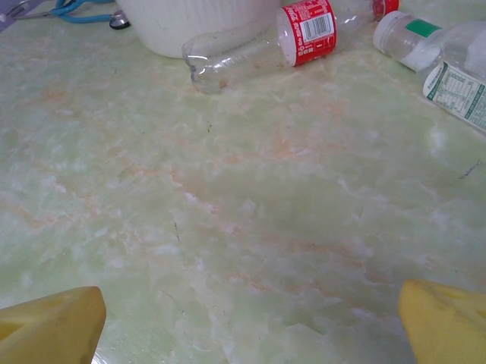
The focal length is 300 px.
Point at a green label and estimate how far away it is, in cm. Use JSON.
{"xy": [422, 28], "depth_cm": 28.1}
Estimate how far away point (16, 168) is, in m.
0.349
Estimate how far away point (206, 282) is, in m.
0.245
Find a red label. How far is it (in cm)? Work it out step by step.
Pixel: (311, 17)
Endpoints: (294, 34), (335, 26)
Size in pixels = √((335 − 294)² + (34 − 26)²) = 42 px
Actual size ≈ 4.4 cm
Distance = focal length × actual size ÷ size in pixels = 300 × 4.4 ÷ 42 = 31.4 cm
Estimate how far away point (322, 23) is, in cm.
30.4
